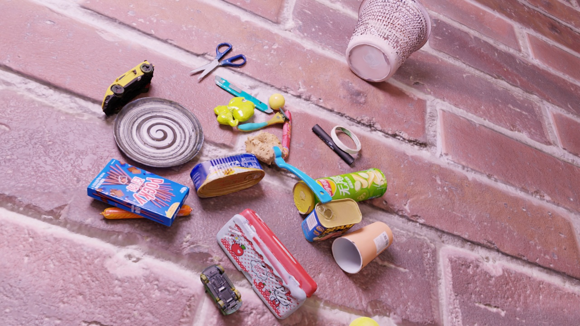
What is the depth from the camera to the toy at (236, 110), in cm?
95.9
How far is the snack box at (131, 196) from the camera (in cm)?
75.7
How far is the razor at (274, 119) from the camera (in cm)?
97.2
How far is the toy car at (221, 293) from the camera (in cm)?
72.6
